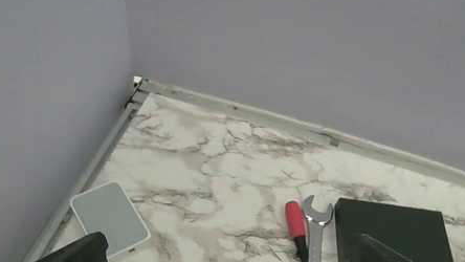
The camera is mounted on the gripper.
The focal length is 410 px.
the red-handled screwdriver seen at (x=292, y=212) distance along gripper axis: 10.6 inches
the red-handled screwdriver seen at (x=292, y=212) lateral offset: Right 2.8 inches
